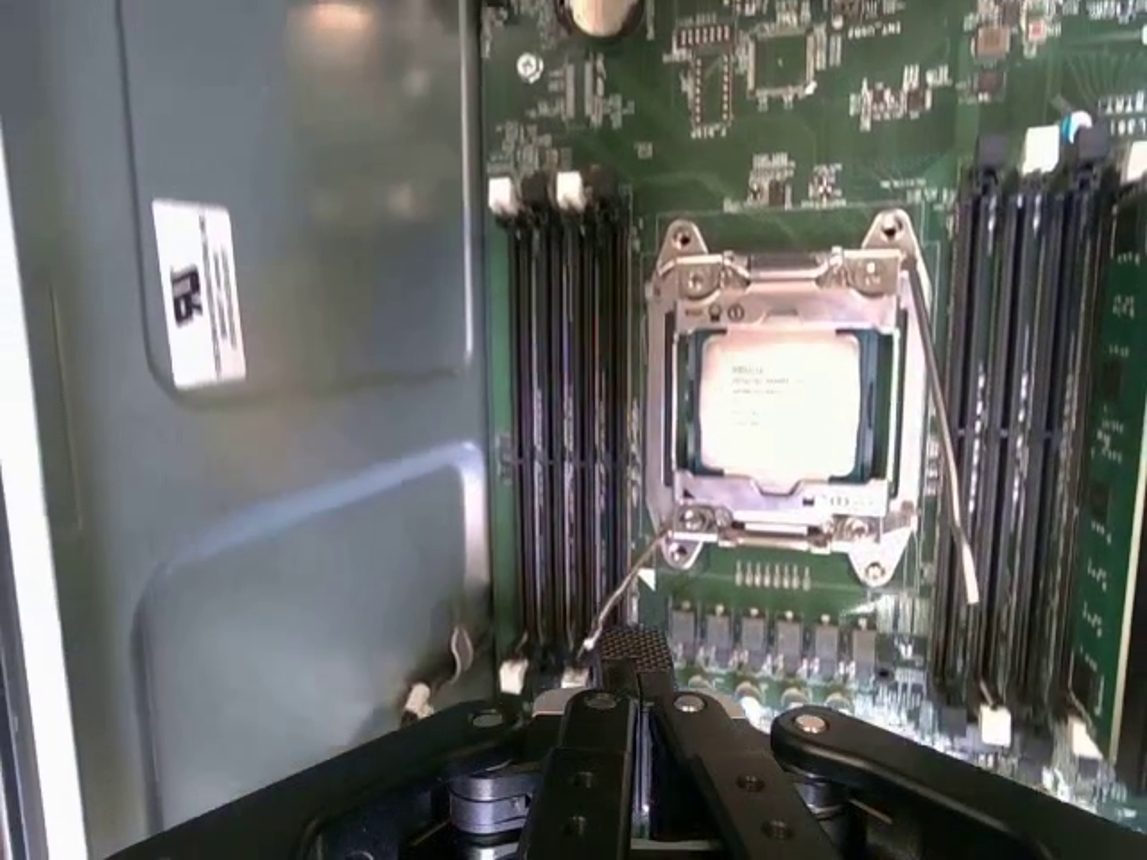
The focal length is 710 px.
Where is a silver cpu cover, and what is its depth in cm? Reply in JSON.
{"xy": [771, 276], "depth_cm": 19.1}
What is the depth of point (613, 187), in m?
0.191
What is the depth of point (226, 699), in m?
0.133
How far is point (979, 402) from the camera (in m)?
0.184
